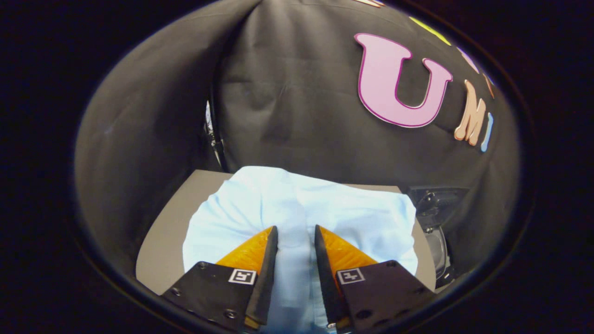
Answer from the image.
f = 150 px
1. From the camera, how far is the spot at pixel [197, 137]?
a. 12 cm b. 25 cm
b
2. I'd like the distance from the camera to the spot at pixel [286, 116].
a. 70 cm b. 17 cm c. 35 cm
c
3. From where the camera stands, is the spot at pixel [319, 65] or the spot at pixel [214, 156] closer?
a. the spot at pixel [319, 65] b. the spot at pixel [214, 156]
a
4. Between the spot at pixel [254, 130] and the spot at pixel [319, 65], what's the distance?
a. 13 cm b. 24 cm c. 7 cm d. 46 cm
b
5. the spot at pixel [204, 87] vs the spot at pixel [254, 130], which is further away
a. the spot at pixel [204, 87] b. the spot at pixel [254, 130]
b
6. Camera distance of the spot at pixel [255, 80]?
a. 40 cm b. 26 cm
b
